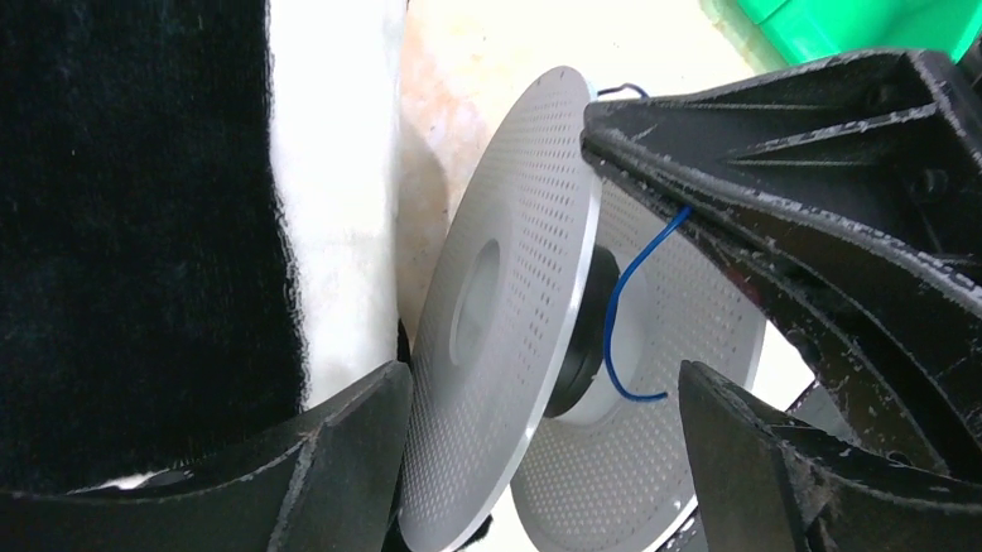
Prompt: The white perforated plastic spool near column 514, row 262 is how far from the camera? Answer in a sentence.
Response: From the viewpoint of this photo, the white perforated plastic spool near column 514, row 262 is 17.9 centimetres away.

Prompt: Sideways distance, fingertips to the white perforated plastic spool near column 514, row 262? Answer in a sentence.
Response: Compared with the fingertips, the white perforated plastic spool near column 514, row 262 sits off to the side by 1.0 centimetres left.

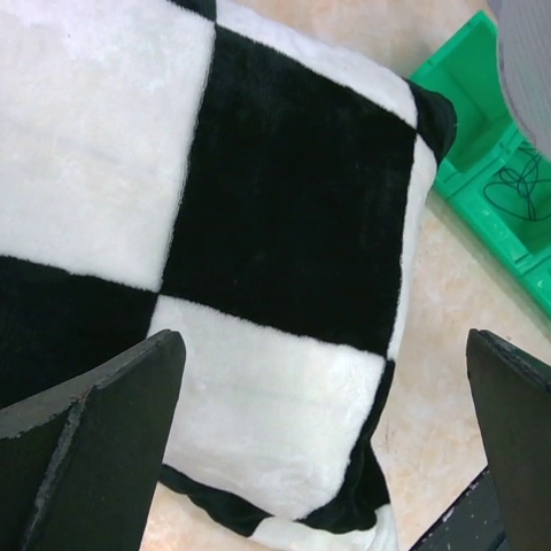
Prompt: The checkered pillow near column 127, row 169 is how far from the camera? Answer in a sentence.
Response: From the viewpoint of this photo, the checkered pillow near column 127, row 169 is 22.5 centimetres away.

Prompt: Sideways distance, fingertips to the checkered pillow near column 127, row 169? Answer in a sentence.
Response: Compared with the fingertips, the checkered pillow near column 127, row 169 sits off to the side by 8.9 centimetres left.

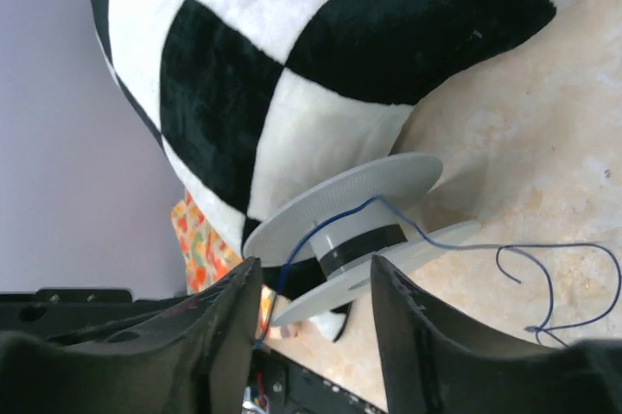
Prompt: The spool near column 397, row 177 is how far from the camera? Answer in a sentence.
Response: From the viewpoint of this photo, the spool near column 397, row 177 is 30.9 centimetres away.

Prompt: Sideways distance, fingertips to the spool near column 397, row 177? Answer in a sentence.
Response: Compared with the fingertips, the spool near column 397, row 177 sits off to the side by 6.4 centimetres right.

